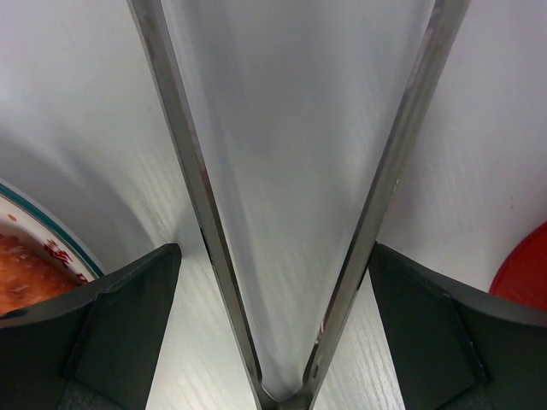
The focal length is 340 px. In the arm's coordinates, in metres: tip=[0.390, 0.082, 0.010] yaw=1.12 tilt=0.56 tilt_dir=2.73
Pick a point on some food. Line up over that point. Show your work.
Food: pixel (31, 281)
Going straight down, the gripper lands at: (272, 251)
Error right in the image ≈ -0.094 m
Error up in the image ≈ -0.002 m
Image right, in the arm's axes = (cos(yaw), sin(yaw)) = (cos(1.12), sin(1.12)) = (0.436, 0.900)
Image up, in the arm's axes = (-sin(yaw), cos(yaw)) = (-0.900, 0.436)
Move = error right × image right + error up × image up = -0.094 × (0.436, 0.900) + (-0.002) × (-0.900, 0.436) = (-0.039, -0.085) m
Goal = tip + move = (0.390, 0.082) + (-0.039, -0.085) = (0.351, -0.003) m
Length of the move = √((-0.039)² + (-0.085)²) = 0.094 m
Already lined up (within 0.02 m)? 0.094 ≥ 0.02, so no
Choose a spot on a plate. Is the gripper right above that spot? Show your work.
Plate: pixel (26, 219)
Going straight down, the gripper lands at: (272, 251)
Error right in the image ≈ -0.097 m
Error up in the image ≈ 0.021 m
Image right, in the arm's axes = (cos(yaw), sin(yaw)) = (cos(1.12), sin(1.12)) = (0.436, 0.900)
Image up, in the arm's axes = (-sin(yaw), cos(yaw)) = (-0.900, 0.436)
Move = error right × image right + error up × image up = -0.097 × (0.436, 0.900) + 0.021 × (-0.900, 0.436) = (-0.061, -0.078) m
Goal = tip + move = (0.390, 0.082) + (-0.061, -0.078) = (0.329, 0.004) m
Length of the move = √((-0.061)² + (-0.078)²) = 0.099 m
Lined up (within 0.02 m)? 0.099 ≥ 0.02, so no
